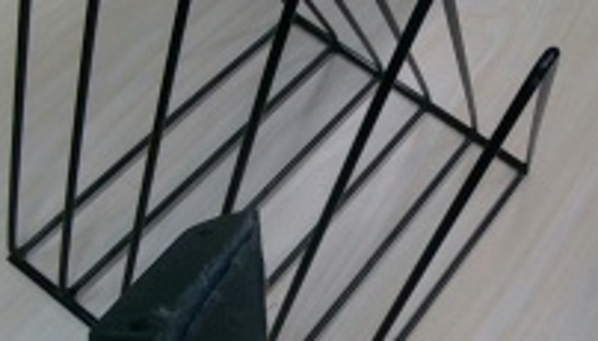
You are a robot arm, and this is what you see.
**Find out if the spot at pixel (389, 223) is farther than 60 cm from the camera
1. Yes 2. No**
2

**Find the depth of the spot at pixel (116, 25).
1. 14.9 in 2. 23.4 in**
1

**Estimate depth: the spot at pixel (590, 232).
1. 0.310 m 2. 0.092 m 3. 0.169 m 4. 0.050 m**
1

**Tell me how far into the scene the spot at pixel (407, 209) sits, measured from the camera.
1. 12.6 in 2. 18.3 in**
1

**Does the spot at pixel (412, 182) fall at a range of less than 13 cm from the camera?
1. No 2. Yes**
1

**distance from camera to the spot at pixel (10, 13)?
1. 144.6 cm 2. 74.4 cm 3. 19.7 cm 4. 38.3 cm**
4

